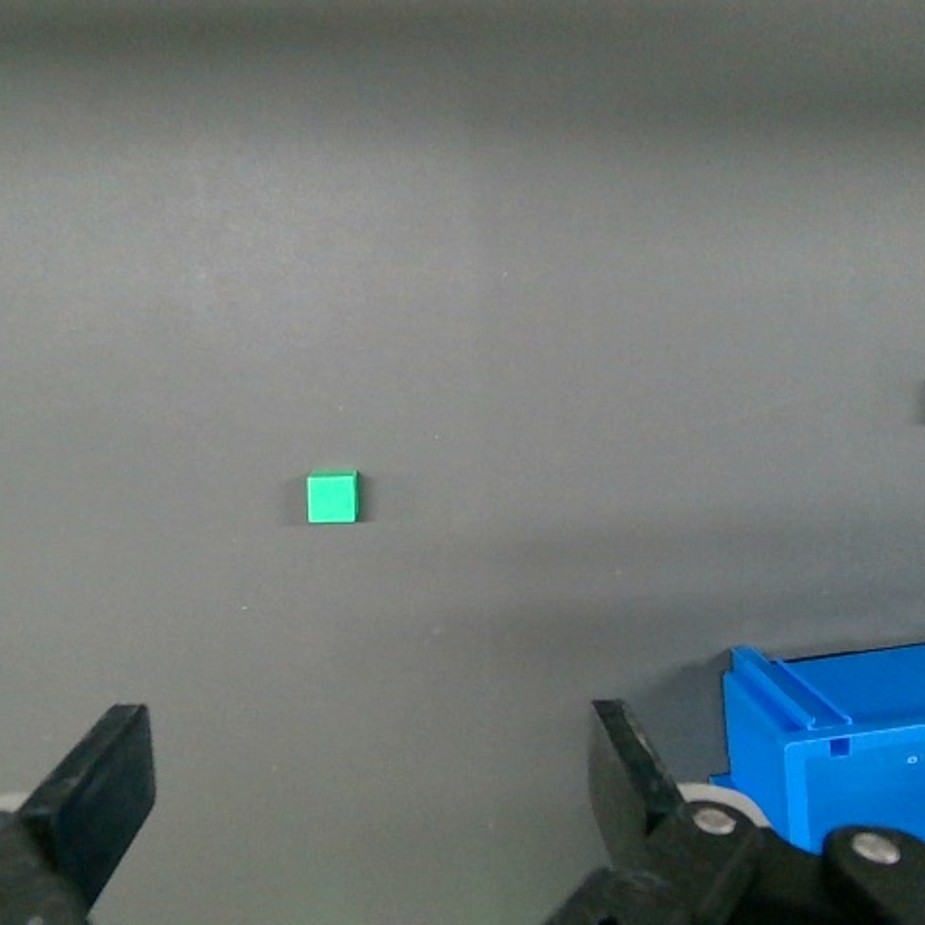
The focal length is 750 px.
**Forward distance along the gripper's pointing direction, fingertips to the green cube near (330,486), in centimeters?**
Approximately 40.8 cm.

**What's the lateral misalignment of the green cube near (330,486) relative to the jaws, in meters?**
0.059 m left.

